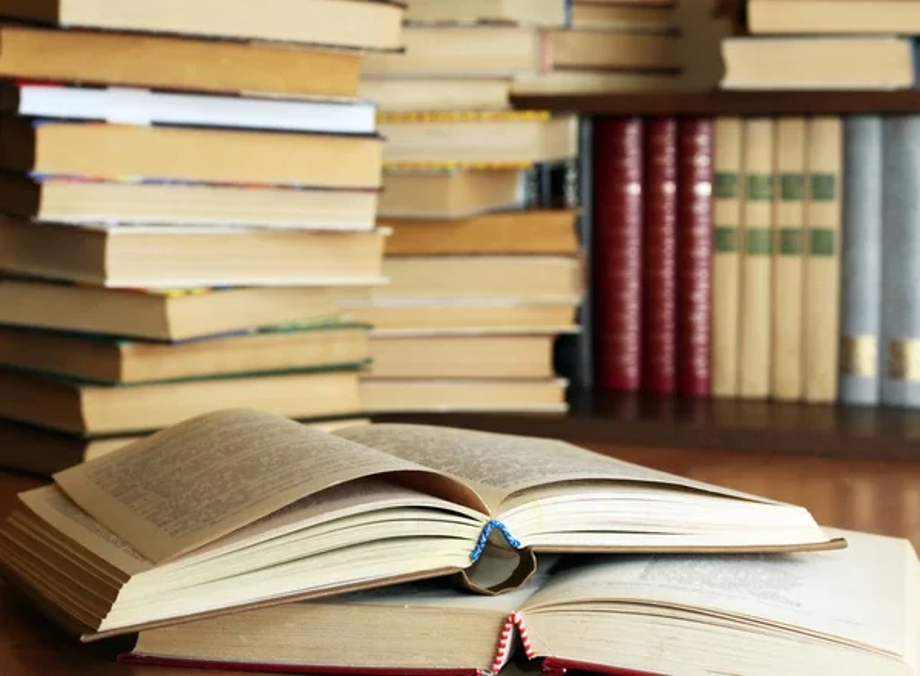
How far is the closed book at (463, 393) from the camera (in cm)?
177.6
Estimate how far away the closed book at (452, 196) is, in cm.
175.3
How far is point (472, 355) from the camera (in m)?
1.776
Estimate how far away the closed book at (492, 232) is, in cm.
177.5
